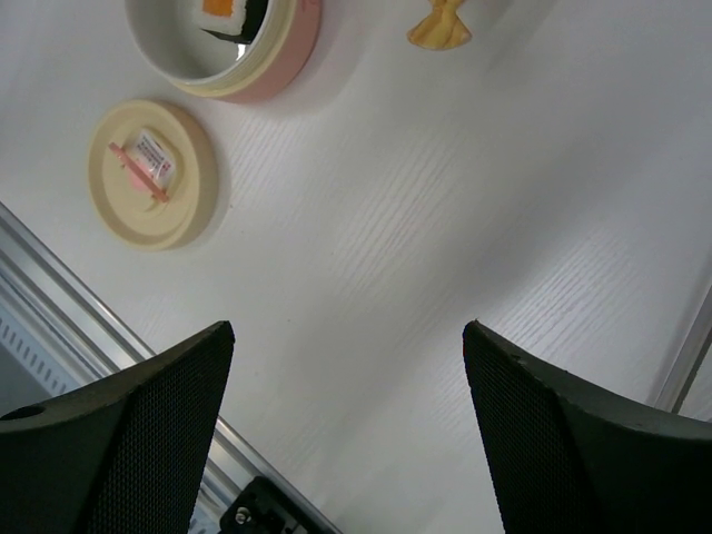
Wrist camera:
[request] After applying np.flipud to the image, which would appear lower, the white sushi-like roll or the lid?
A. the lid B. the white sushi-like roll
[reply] B
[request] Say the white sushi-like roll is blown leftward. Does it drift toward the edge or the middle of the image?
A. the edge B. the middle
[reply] A
